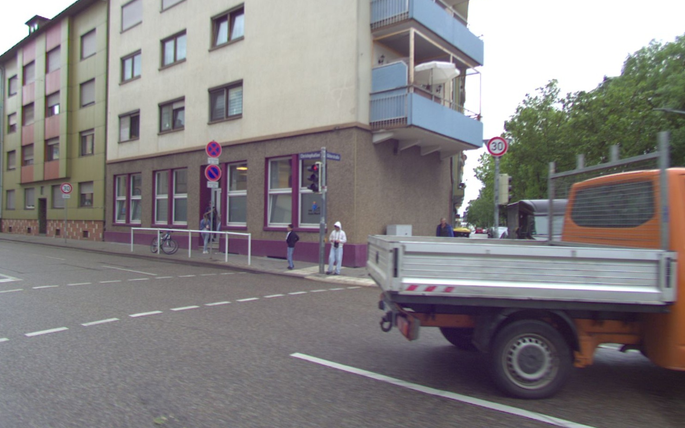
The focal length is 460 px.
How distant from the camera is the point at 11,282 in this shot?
9624 mm

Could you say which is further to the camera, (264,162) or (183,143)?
(183,143)

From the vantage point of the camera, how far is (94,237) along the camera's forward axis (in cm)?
2584

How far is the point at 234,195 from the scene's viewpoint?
1860 cm

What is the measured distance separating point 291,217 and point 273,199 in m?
1.65

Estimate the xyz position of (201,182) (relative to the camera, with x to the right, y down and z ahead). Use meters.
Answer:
(-6.18, -1.36, 19.86)

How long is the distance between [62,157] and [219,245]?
53.2ft

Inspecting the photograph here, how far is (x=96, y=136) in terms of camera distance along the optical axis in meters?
25.8

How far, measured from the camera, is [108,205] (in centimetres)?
2474

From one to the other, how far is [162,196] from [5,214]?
22.8 m

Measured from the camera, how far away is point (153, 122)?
2211 cm

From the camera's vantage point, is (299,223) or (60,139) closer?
(299,223)

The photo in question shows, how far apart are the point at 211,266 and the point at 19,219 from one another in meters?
27.1

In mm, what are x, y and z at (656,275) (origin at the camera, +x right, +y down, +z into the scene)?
(2426, 465, 3816)

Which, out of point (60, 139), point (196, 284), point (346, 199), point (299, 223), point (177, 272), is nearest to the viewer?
point (196, 284)

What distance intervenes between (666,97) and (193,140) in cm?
3231

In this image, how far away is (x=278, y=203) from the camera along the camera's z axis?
1745cm

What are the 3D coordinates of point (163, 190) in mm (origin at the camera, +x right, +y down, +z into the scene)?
(-9149, -1146, 22939)

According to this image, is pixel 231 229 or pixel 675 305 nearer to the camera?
pixel 675 305

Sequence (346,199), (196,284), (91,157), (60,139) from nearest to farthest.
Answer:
(196,284) < (346,199) < (91,157) < (60,139)

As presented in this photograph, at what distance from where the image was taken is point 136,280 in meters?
10.9

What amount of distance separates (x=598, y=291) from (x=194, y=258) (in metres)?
15.4

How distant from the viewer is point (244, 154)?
709 inches
